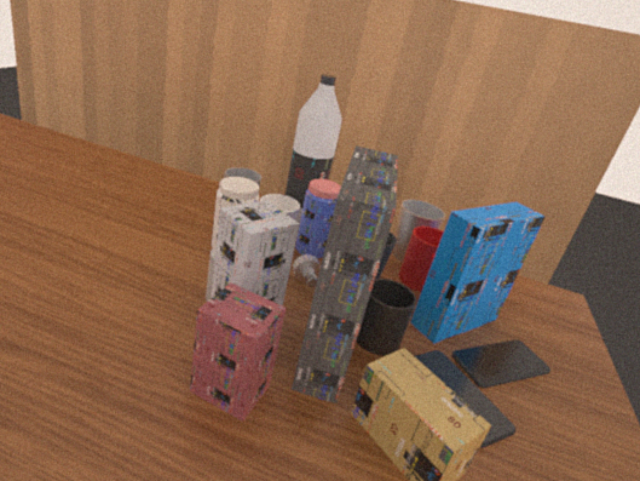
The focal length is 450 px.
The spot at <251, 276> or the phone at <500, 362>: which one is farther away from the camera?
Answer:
phone at <500, 362>
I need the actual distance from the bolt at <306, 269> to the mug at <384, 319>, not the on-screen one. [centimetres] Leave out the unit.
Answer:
18.3
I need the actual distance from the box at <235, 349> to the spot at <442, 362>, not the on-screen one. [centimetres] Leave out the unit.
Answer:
33.6
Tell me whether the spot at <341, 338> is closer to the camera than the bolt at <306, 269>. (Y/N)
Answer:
Y
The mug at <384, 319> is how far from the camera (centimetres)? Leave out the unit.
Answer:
64.4
